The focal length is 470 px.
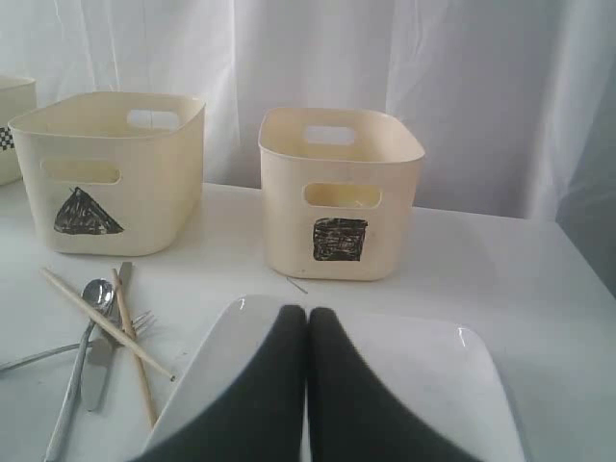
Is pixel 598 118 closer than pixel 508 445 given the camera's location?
No

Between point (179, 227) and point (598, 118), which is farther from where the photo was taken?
point (598, 118)

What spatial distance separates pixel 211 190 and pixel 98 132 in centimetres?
18.3

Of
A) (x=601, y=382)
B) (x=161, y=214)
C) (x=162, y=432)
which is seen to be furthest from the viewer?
(x=161, y=214)

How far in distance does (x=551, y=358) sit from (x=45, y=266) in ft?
1.757

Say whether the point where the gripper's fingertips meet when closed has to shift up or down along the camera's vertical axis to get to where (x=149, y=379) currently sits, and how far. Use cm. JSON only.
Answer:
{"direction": "down", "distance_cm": 10.7}

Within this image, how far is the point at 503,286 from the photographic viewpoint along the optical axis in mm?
548

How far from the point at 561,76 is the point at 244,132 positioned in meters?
0.487

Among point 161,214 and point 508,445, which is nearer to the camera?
point 508,445

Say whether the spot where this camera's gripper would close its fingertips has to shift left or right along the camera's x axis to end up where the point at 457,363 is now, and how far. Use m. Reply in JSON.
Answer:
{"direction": "right", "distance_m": 0.134}

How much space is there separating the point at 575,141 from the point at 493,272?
0.910 feet

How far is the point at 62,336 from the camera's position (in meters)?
0.437

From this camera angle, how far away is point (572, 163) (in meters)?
0.714

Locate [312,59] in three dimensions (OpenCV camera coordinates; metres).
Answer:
(0.009, -0.233, 0.729)

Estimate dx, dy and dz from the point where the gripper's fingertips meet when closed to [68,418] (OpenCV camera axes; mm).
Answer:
(-176, 122, 235)

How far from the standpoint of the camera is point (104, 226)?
0.542 metres

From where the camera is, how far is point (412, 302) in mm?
509

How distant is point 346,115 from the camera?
2.230 ft

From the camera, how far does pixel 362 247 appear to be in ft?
1.690

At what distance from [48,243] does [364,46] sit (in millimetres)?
504

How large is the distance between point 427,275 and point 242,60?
0.441 metres

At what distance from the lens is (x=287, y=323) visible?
0.340 ft

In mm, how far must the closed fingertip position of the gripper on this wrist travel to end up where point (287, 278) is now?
421

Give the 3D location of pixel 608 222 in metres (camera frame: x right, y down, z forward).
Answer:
(0.468, 0.018, 0.742)

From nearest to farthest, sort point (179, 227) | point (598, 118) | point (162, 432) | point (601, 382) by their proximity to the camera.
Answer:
point (162, 432) < point (601, 382) < point (179, 227) < point (598, 118)

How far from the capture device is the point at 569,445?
1.159 feet

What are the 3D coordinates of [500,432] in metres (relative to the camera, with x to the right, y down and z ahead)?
(0.144, 0.164, 0.355)
